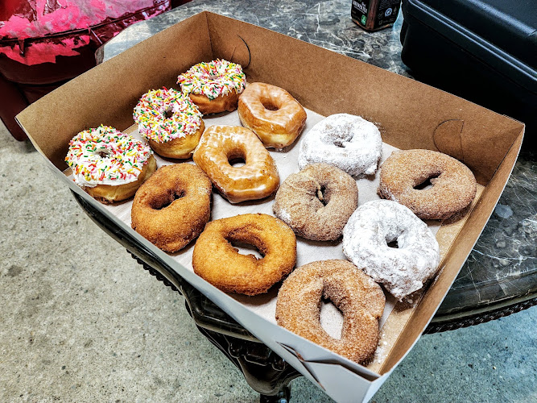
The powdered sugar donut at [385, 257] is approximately eight centimetres in width.
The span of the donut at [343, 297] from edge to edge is eight centimetres.
